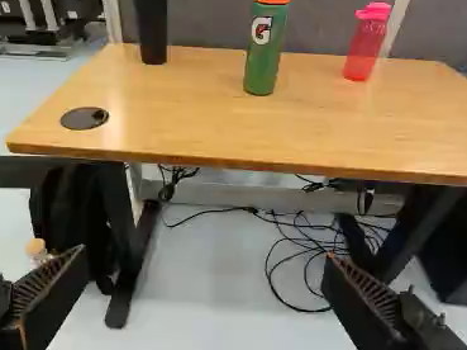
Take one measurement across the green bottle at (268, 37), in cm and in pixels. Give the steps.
Actual size ≈ 6.9 cm
Opposite edges: (249, 35), (283, 40)
Apparent size = √((283 - 249)² + (40 - 35)²) = 34 px
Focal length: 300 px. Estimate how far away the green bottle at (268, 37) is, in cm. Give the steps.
Distance from the camera = focal length · actual size / apparent size = 300 · 6.9 / 34 = 60.9 cm
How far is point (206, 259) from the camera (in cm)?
111.9
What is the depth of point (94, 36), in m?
3.232
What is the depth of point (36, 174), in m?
1.473
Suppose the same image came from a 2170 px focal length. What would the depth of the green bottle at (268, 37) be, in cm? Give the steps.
Distance from the camera = focal length · actual size / apparent size = 2170 · 6.9 / 34 = 440.4 cm
